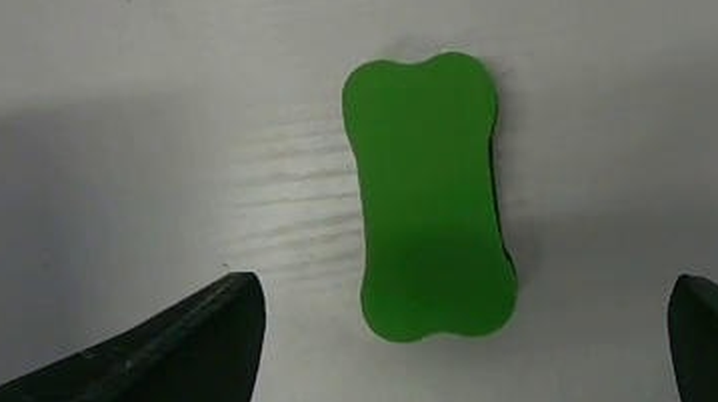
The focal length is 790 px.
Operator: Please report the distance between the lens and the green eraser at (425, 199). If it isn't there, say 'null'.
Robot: 19 centimetres.
